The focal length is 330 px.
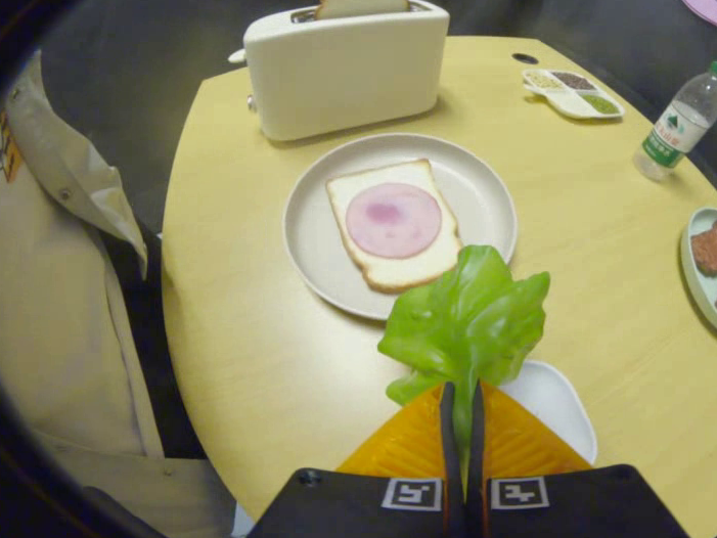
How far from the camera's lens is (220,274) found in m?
0.309

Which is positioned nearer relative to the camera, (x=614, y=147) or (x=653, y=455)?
(x=653, y=455)

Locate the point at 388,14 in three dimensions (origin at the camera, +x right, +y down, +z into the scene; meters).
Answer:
(0.000, -0.285, 0.241)

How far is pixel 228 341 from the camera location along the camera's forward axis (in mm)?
277

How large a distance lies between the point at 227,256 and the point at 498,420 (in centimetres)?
29.0

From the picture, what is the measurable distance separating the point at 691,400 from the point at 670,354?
6.7 centimetres

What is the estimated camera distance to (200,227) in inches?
13.34

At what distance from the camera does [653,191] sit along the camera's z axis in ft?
0.998

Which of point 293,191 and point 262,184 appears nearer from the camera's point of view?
point 293,191

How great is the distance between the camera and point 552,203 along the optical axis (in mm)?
313

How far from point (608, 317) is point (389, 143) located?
299 millimetres

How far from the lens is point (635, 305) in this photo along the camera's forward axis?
9.58 inches

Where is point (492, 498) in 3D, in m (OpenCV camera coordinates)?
(0.025, 0.063, 0.057)

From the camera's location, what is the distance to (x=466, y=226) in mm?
293

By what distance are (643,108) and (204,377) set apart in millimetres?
893

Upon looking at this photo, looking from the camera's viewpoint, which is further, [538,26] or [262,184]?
[538,26]

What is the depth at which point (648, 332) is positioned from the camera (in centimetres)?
22.7

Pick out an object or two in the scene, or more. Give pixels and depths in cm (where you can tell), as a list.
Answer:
- white tray (562,405)
- plate (480,185): 30.4 cm
